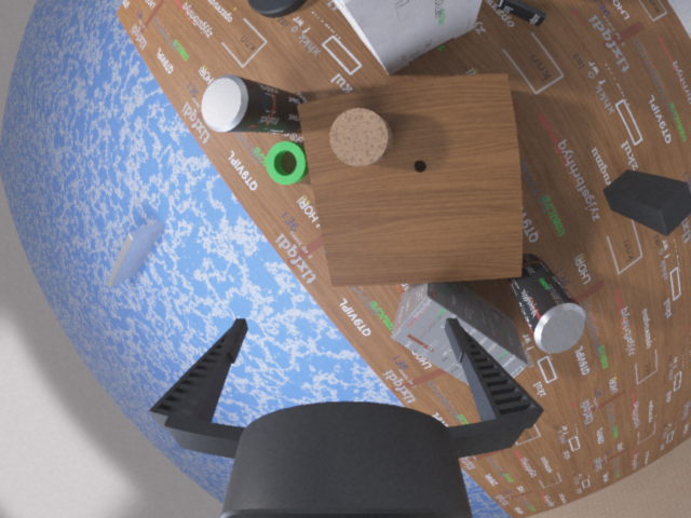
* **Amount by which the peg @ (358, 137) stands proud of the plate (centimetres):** 3.0
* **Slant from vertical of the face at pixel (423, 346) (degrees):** 90
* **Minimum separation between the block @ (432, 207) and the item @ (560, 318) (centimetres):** 1.0
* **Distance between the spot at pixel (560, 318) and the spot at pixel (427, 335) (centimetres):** 13.3
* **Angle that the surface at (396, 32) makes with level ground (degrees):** 90
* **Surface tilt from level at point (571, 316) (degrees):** 1
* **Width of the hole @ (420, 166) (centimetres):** 1.2
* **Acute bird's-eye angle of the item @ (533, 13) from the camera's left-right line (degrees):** 18
